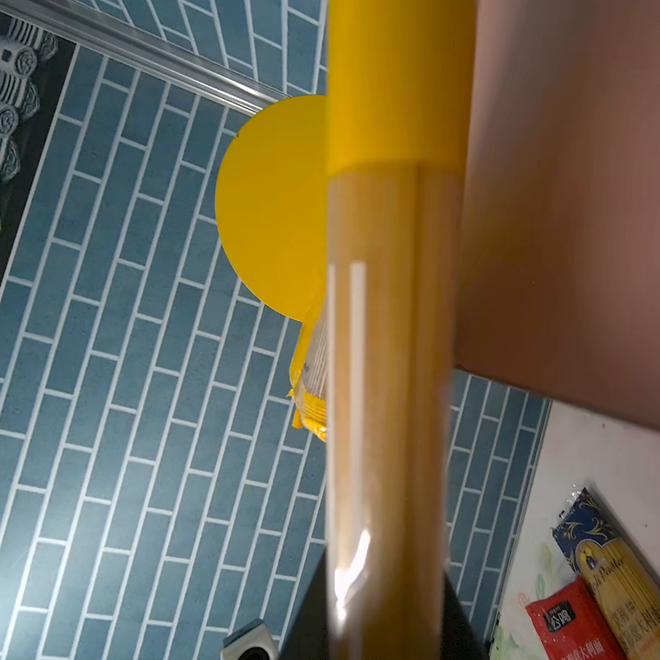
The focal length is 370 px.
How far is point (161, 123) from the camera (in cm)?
53.2
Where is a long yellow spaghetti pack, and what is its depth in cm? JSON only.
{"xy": [649, 628], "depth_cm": 38.2}
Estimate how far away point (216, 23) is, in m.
0.45
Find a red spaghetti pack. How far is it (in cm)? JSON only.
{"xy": [572, 628], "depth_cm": 43.8}
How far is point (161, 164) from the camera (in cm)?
53.3
